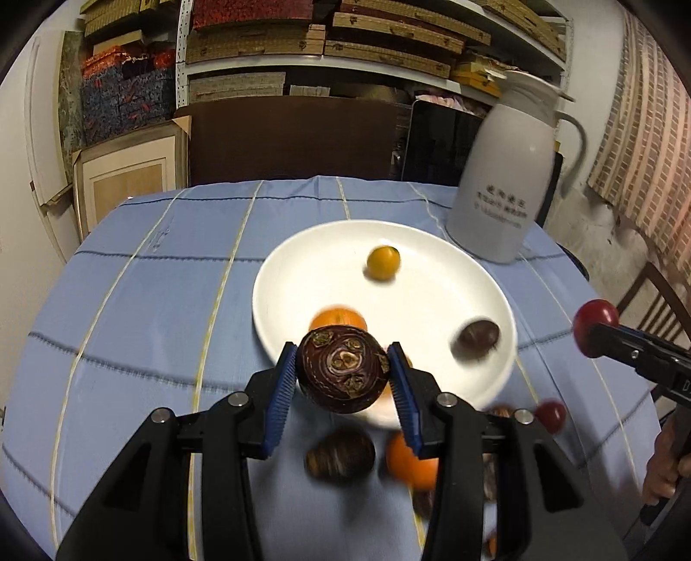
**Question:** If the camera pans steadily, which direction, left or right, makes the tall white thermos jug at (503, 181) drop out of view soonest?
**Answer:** Left

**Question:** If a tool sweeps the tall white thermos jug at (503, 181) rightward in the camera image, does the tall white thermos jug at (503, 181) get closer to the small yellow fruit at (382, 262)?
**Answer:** No

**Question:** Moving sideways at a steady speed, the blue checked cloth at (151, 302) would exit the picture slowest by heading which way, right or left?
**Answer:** Right

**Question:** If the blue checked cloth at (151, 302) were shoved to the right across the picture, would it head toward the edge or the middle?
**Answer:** The middle

